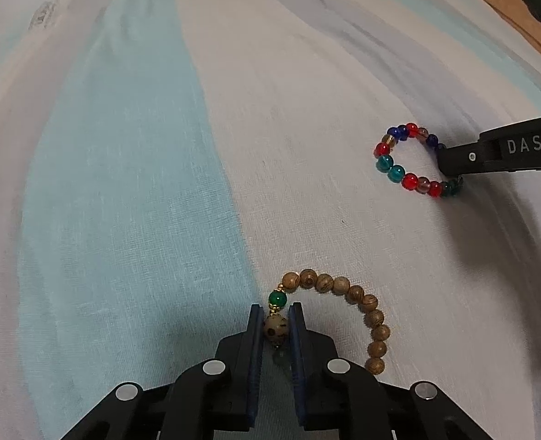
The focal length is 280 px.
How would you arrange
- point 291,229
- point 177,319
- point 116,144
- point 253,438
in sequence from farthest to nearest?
point 116,144
point 291,229
point 177,319
point 253,438

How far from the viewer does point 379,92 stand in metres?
0.205

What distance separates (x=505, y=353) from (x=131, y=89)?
1.092 feet

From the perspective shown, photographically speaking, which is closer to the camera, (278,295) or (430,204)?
(278,295)

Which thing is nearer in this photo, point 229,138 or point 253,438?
point 253,438

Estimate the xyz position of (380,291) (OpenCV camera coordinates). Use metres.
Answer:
(0.053, 0.034, 0.127)

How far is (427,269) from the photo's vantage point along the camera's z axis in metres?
0.134

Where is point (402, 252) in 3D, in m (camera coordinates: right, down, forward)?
(0.070, 0.016, 0.137)

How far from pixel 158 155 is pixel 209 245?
0.071 metres

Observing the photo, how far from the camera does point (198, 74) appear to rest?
0.685ft

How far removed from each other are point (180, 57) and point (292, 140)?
0.157 meters

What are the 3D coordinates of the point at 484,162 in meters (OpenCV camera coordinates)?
(0.124, -0.037, 0.128)

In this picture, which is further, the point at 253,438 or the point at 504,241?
the point at 504,241

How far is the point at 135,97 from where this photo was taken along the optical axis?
195mm

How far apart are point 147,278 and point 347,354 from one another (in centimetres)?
10.1

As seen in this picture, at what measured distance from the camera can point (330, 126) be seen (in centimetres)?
17.8

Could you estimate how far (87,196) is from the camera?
0.147 metres

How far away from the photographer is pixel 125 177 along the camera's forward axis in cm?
15.4

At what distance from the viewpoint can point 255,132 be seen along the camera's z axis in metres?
0.172

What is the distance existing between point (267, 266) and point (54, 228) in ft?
0.434

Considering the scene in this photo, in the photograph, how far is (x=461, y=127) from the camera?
7.73 inches

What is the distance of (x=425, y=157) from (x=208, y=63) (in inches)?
7.57

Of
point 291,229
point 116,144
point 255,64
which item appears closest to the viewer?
point 291,229
